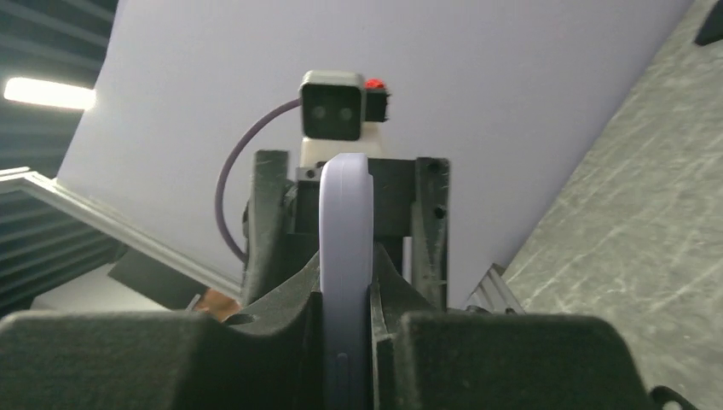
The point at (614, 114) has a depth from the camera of 66.7 centimeters.
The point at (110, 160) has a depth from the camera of 73.7 centimeters.
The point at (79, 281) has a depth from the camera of 304.7 centimeters.
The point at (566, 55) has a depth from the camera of 65.1 centimeters.
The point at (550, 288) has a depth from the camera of 55.2 centimeters.
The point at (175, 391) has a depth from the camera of 3.3 centimeters.
